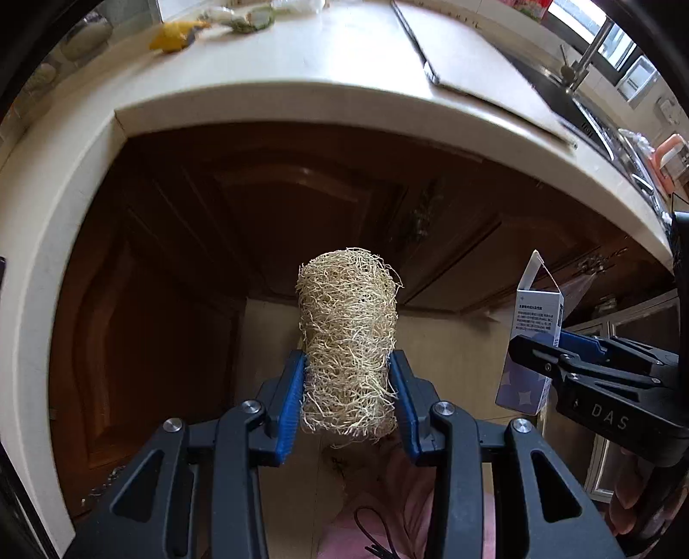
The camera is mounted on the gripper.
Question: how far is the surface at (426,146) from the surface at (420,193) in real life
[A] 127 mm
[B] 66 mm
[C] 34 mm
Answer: B

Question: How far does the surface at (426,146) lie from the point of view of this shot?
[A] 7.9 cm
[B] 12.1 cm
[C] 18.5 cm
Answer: C

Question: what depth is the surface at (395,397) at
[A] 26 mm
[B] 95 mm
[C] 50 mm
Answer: B

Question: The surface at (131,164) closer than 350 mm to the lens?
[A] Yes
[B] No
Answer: A

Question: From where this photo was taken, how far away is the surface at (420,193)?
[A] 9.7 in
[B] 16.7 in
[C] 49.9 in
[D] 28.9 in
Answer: A

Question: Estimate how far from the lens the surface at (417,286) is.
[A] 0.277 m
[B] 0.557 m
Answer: B

